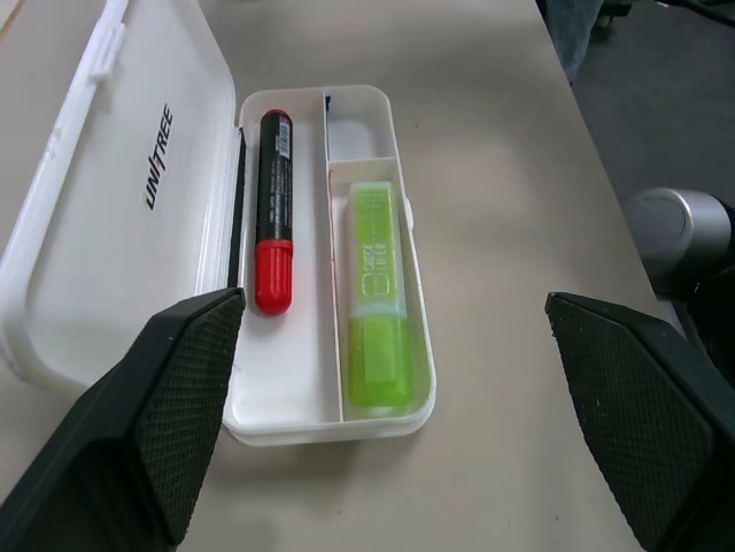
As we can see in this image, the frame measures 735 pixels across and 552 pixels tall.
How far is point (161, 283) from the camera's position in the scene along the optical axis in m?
0.159

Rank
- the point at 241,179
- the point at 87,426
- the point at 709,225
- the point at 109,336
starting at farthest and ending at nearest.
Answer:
the point at 709,225 > the point at 241,179 > the point at 109,336 > the point at 87,426

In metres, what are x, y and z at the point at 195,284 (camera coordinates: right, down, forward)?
(-0.069, 0.002, 0.183)

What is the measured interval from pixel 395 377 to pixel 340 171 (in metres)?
0.115

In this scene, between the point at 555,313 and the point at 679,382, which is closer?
the point at 679,382

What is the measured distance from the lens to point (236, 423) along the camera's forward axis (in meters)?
0.171

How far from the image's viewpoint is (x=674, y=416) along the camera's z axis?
0.063 metres

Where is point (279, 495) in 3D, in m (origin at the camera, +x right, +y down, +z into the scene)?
(-0.032, 0.079, 0.166)

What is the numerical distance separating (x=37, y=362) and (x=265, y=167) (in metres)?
0.152

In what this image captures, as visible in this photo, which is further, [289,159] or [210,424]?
[289,159]

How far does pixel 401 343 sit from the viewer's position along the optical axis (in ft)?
0.575

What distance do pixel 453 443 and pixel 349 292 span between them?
7.3 cm

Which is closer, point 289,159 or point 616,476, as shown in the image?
point 616,476

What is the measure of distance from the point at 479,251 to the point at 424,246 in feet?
0.088

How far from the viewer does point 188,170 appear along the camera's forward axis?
19.0cm

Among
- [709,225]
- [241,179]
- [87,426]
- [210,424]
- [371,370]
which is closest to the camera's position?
[87,426]

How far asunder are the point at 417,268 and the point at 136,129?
118mm

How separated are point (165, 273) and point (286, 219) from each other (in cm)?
6.7

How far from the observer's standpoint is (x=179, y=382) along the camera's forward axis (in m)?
0.069

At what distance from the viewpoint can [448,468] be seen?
17.0 cm

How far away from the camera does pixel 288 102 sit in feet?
0.850

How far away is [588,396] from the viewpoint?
86 mm

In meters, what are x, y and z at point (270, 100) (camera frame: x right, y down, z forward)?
(-0.054, -0.101, 0.255)
